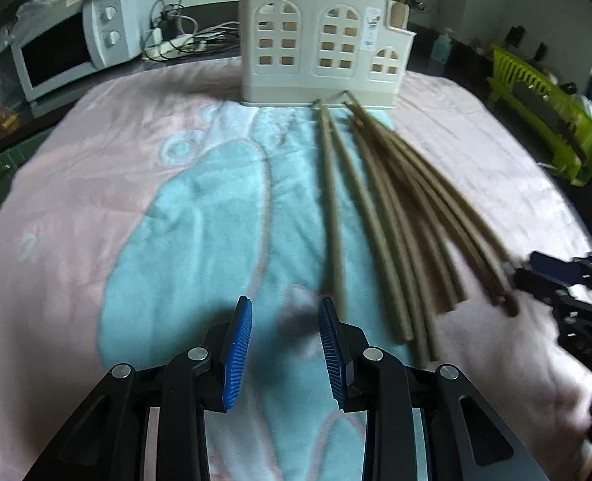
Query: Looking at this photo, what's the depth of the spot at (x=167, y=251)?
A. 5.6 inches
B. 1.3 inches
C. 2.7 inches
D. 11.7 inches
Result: A
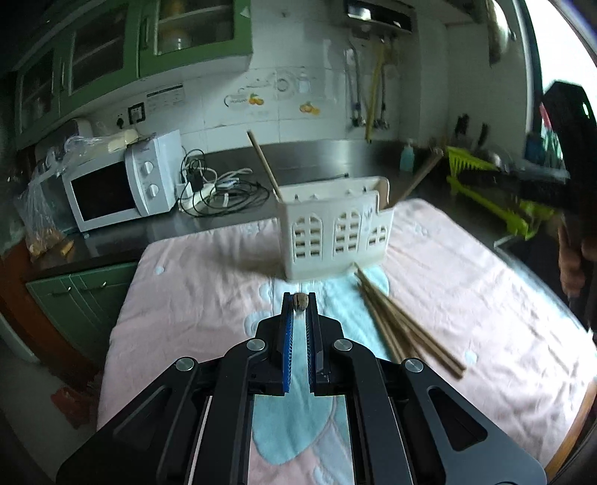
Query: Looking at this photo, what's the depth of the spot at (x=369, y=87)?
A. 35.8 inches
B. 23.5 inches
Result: A
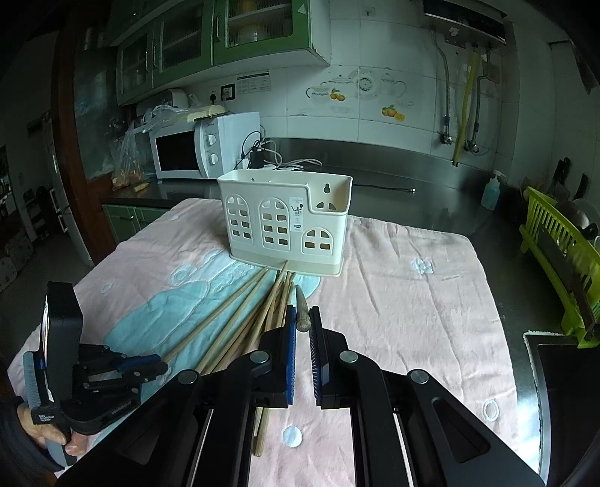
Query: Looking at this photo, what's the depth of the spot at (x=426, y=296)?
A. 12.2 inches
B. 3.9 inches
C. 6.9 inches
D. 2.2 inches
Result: A
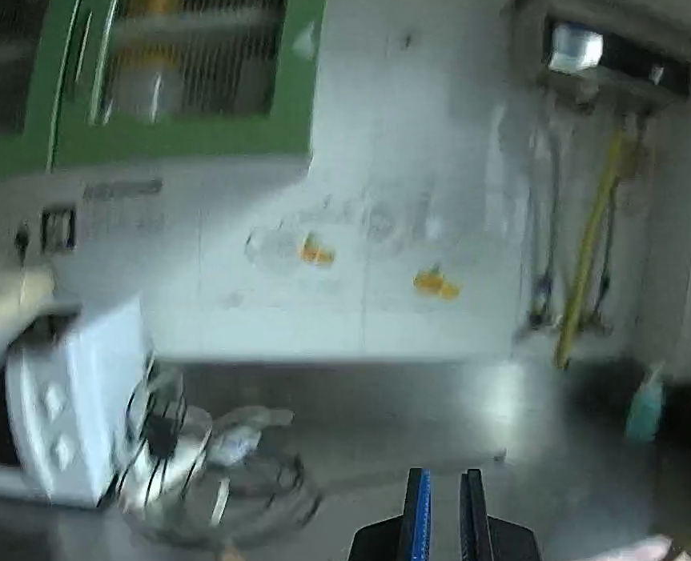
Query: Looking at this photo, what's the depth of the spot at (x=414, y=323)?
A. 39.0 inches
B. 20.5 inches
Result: A
